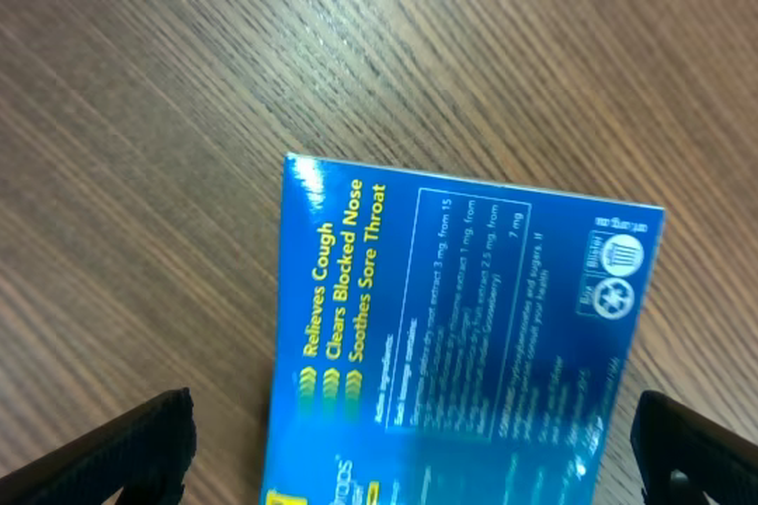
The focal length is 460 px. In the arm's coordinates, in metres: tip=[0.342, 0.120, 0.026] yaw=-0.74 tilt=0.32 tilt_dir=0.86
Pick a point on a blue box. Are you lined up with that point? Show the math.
Blue box: pixel (458, 337)
Where the gripper would land: (412, 405)
Error right in the image ≈ 0.010 m
Error up in the image ≈ 0.016 m
Image right, in the arm's axes = (cos(yaw), sin(yaw)) = (cos(-0.74), sin(-0.74)) = (0.738, -0.674)
Image up, in the arm's axes = (-sin(yaw), cos(yaw)) = (0.674, 0.738)
Move = error right × image right + error up × image up = 0.010 × (0.738, -0.674) + 0.016 × (0.674, 0.738) = (0.018, 0.005) m
New position = tip + move = (0.342, 0.120) + (0.018, 0.005) = (0.360, 0.125) m
Distance to move = √(0.018² + 0.005²) = 0.019 m
Lined up (within 0.02 m)? 0.019 < 0.02, so yes
